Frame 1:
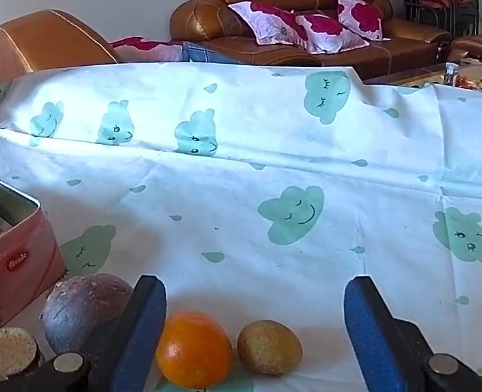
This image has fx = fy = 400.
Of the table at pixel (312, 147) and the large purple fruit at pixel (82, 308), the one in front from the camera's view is the large purple fruit.
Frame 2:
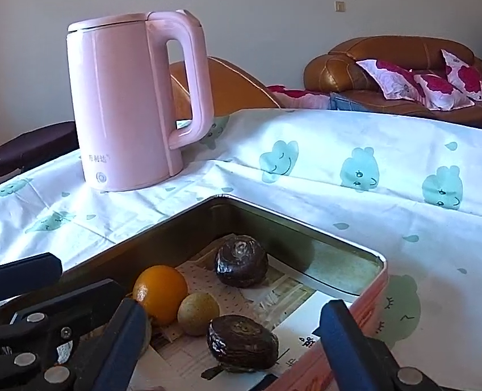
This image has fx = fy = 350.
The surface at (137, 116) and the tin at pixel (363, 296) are 33 centimetres apart.
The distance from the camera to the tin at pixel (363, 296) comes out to 16 centimetres.
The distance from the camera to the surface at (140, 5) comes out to 191 centimetres.
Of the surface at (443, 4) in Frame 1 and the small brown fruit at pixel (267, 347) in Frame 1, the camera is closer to the small brown fruit at pixel (267, 347) in Frame 1.
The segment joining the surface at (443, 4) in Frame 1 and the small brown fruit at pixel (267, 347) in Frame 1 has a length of 382 centimetres.
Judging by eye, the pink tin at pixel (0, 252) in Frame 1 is 19 centimetres from the camera.
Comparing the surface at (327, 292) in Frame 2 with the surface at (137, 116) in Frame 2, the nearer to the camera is the surface at (327, 292) in Frame 2.
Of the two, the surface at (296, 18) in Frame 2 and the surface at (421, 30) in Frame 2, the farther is the surface at (421, 30) in Frame 2.
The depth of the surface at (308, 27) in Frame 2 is 235 centimetres.
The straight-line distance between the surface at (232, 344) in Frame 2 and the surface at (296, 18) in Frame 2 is 257 centimetres.
